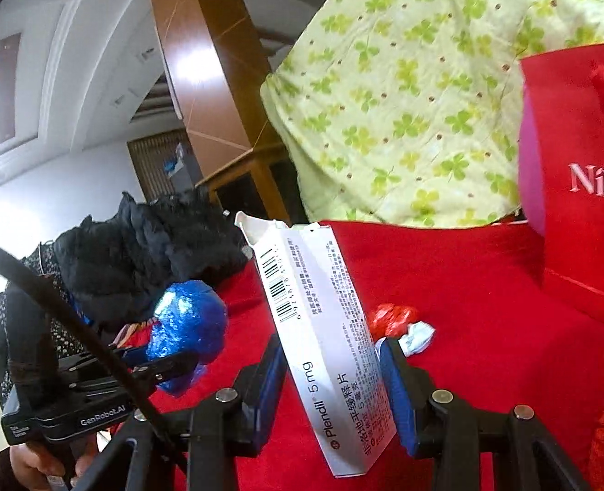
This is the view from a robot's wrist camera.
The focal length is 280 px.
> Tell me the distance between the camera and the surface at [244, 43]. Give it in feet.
approx. 3.8ft
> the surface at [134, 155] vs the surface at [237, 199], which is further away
the surface at [134, 155]
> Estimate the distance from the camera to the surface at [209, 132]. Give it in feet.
approx. 4.0ft
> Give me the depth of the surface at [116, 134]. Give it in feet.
approx. 12.4ft
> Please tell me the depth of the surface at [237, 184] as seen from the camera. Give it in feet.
approx. 4.1ft
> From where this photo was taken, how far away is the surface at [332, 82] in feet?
approx. 3.3ft
